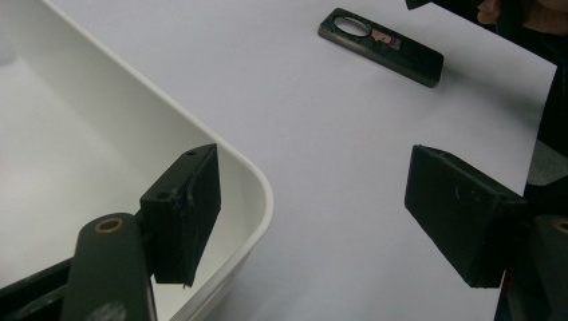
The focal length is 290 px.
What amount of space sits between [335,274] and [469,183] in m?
0.139

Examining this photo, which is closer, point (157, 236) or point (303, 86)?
point (157, 236)

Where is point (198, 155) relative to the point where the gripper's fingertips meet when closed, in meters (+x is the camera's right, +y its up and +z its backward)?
(-0.036, 0.003, 0.022)

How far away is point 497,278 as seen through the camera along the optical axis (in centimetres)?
7.4

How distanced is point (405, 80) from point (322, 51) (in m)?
0.107

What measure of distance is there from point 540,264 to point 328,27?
367 mm

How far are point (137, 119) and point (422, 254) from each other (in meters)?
0.215

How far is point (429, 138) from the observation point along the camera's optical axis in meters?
0.299

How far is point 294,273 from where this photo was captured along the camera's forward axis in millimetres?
189

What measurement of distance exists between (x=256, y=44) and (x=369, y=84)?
0.137 metres

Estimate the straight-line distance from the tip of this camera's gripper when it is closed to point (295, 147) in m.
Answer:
0.143

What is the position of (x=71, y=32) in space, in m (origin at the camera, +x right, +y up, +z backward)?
(-0.110, 0.066, -0.149)

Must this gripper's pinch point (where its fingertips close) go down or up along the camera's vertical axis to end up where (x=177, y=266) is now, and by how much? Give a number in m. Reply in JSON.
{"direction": "down", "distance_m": 0.024}

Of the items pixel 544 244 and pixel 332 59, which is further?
pixel 332 59

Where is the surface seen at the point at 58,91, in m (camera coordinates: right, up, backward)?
(-0.171, 0.053, -0.219)

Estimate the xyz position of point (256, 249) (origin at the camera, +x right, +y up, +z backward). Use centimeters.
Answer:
(-1.8, -5.9, -19.3)

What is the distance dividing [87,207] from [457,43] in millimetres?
514

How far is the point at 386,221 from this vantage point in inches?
9.00

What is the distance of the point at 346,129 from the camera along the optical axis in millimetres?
282

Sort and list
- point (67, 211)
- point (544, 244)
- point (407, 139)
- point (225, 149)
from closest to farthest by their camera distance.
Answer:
1. point (544, 244)
2. point (225, 149)
3. point (67, 211)
4. point (407, 139)

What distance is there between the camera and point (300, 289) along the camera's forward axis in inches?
7.27

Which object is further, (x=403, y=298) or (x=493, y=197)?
(x=403, y=298)

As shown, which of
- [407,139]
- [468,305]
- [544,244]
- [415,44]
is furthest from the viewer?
[415,44]

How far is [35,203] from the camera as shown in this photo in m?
0.180

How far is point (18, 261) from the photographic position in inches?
6.35

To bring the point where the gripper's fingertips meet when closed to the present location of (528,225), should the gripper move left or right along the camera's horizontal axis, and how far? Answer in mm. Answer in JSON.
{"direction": "right", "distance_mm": 48}

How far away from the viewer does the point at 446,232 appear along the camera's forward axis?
8.5 centimetres
